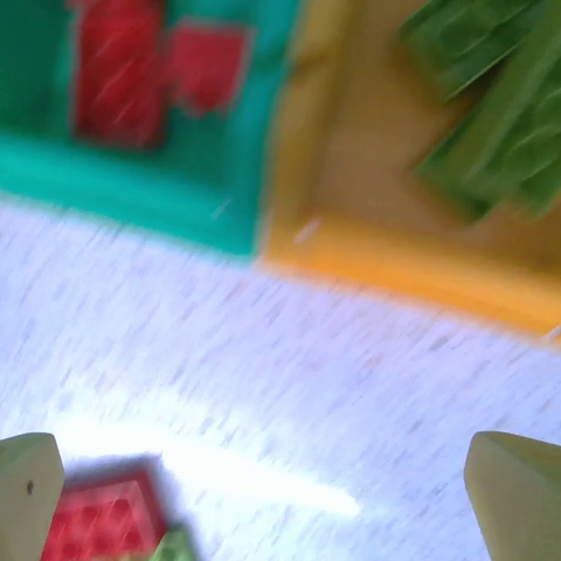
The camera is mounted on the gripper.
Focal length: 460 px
(1) In this photo, would you say the green bin seen at (125, 187) is down or up from the yellow bin seen at (429, 275)?
Solution: up
(2) Direction check: does moving the yellow bin seen at (429, 275) to the green bin seen at (125, 187) mean going left or right in the image?
Solution: left
